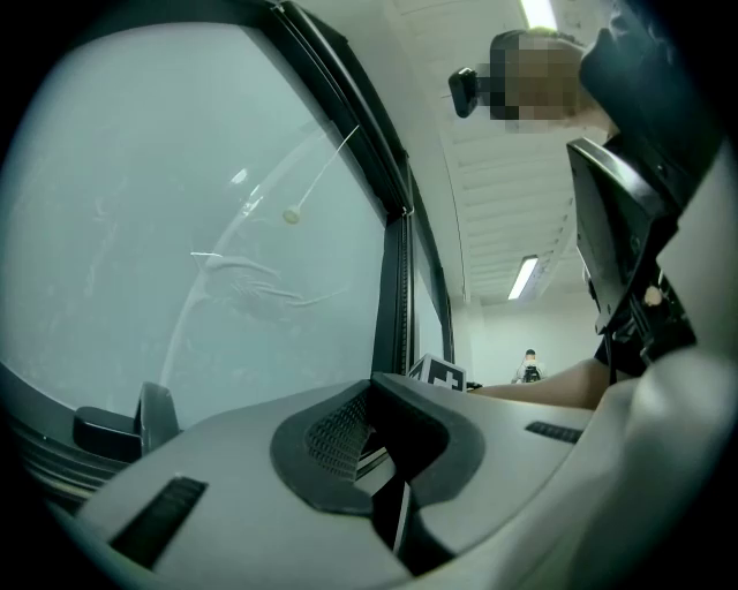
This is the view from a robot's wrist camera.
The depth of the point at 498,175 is 1.3 meters.
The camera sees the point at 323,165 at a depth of 0.3 meters.
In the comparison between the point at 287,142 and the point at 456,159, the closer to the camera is the point at 287,142.
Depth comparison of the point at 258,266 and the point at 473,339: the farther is the point at 473,339.
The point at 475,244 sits 2.2 meters from the camera.
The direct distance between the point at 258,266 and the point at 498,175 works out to 2.2 meters.
